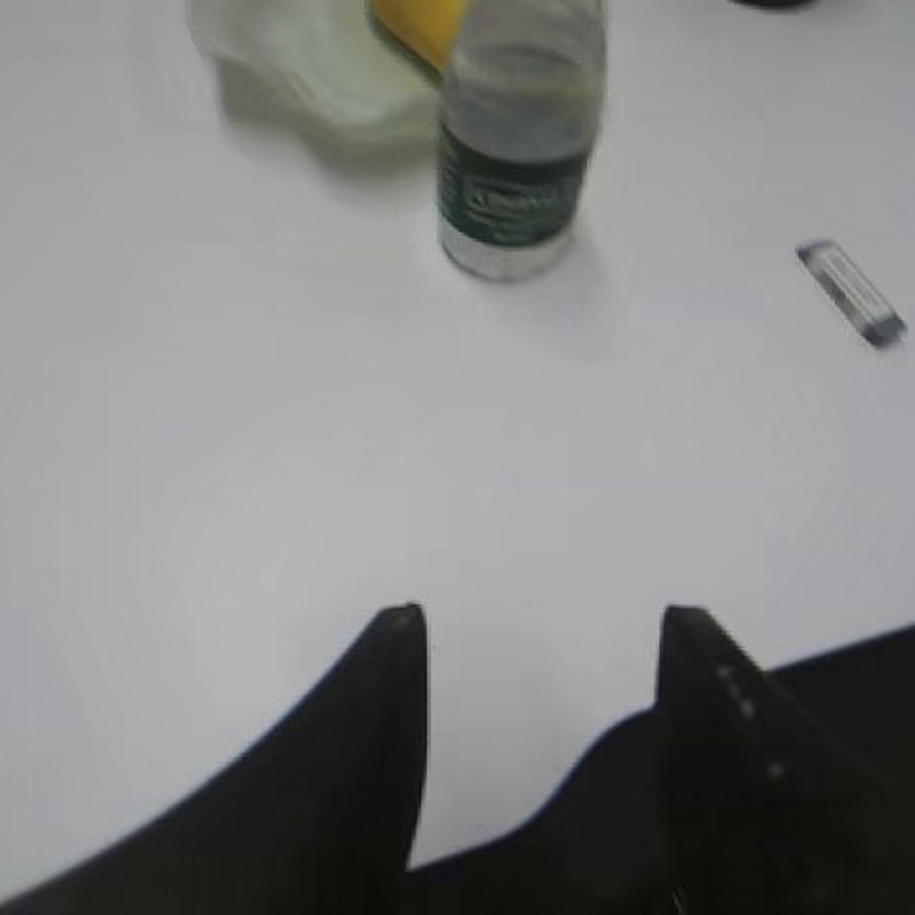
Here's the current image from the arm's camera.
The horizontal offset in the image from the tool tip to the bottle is 3 millimetres left.
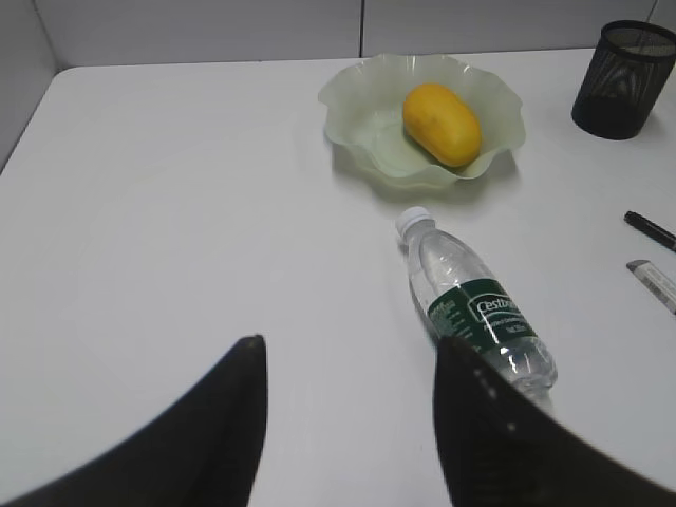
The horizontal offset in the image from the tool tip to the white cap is 63 millimetres right.
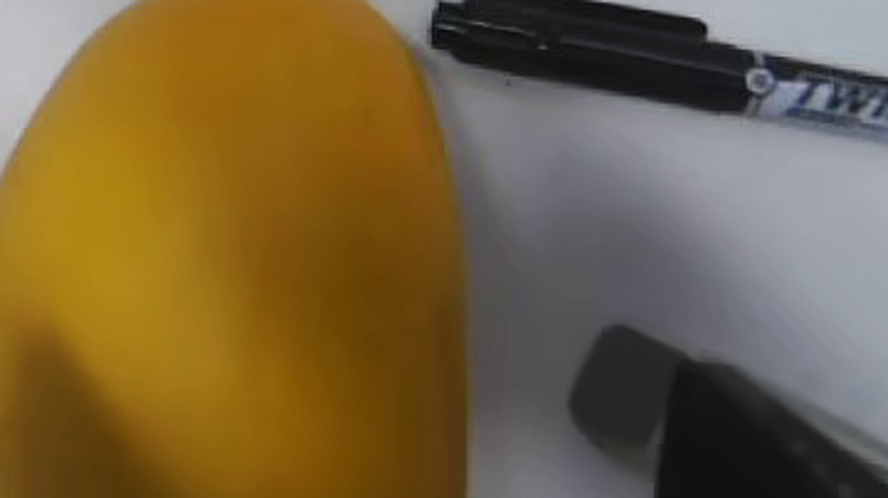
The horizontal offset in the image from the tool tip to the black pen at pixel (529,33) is 34 millimetres right.
